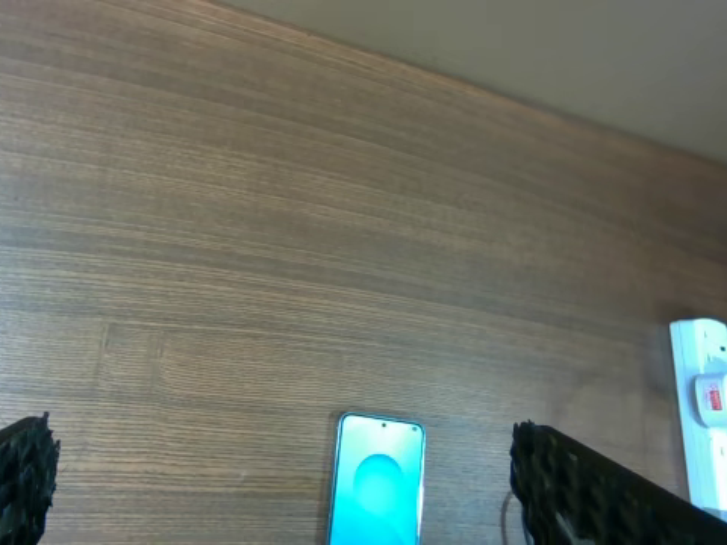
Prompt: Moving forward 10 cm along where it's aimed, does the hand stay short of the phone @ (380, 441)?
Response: yep

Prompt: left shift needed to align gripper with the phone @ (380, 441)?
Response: nope

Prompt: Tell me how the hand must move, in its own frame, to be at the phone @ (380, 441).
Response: 6.5 cm to the right, then 19.9 cm down, then 20.1 cm forward

